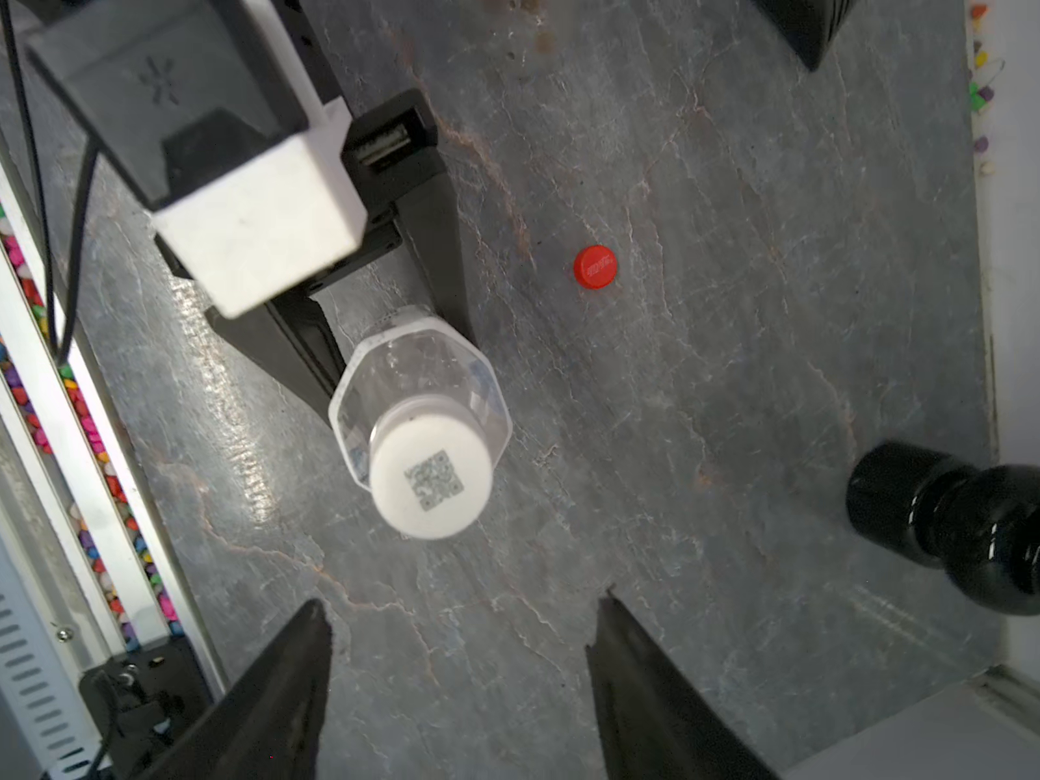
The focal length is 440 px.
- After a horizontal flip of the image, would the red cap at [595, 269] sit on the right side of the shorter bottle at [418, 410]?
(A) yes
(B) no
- B
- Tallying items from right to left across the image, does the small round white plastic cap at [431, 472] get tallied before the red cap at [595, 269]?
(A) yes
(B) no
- B
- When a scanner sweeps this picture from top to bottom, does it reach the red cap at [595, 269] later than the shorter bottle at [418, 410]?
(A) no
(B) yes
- A
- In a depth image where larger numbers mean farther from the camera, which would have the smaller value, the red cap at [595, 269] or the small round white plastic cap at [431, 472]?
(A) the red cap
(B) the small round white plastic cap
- B
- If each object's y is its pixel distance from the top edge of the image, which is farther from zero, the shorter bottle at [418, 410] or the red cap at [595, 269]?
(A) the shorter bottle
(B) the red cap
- A
